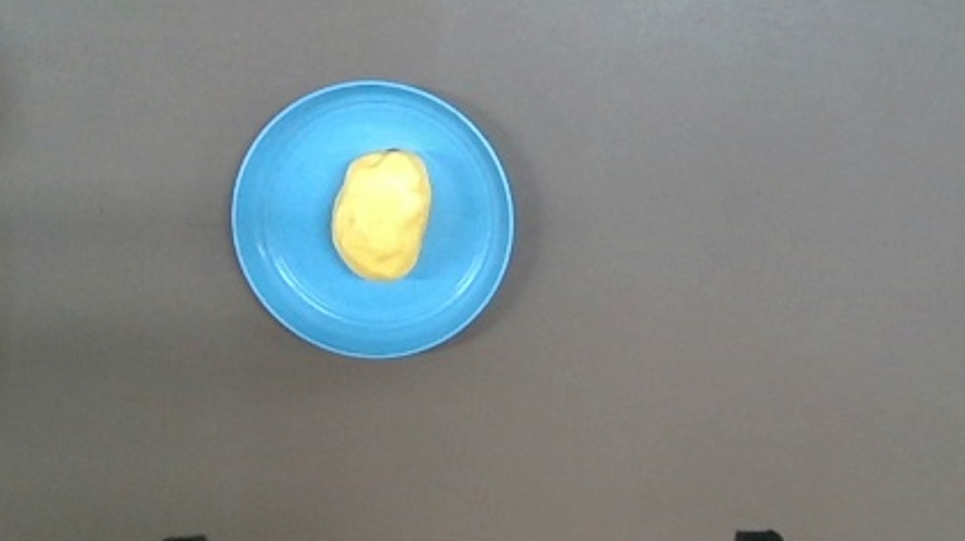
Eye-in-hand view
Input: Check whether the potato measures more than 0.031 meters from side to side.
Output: Yes
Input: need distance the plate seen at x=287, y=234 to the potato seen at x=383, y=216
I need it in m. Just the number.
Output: 0.088
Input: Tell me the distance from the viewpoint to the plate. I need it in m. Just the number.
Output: 0.638
